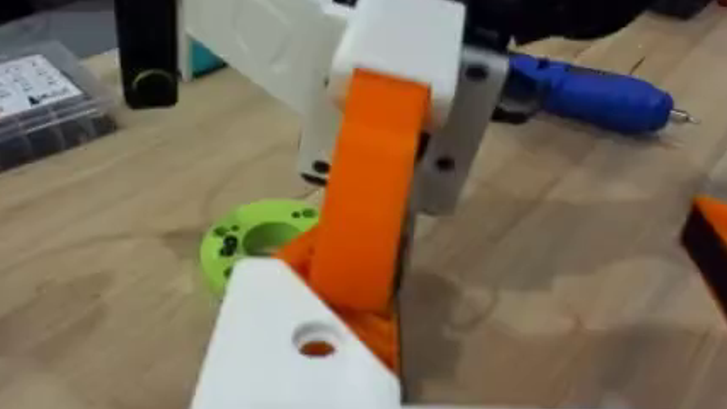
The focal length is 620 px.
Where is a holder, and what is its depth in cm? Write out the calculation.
Position in the image: (251, 239)
Edge pixels: (202, 270), (296, 199)
Size in pixels = √((296 - 202)² + (270 - 199)²) = 118 px
True size ≈ 8.0 cm
Distance = focal length · true size / size in pixels = 620 · 8.0 / 118 = 42.0 cm
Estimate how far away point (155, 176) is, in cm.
47.6
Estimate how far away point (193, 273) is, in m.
0.396
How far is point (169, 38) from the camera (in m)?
0.293
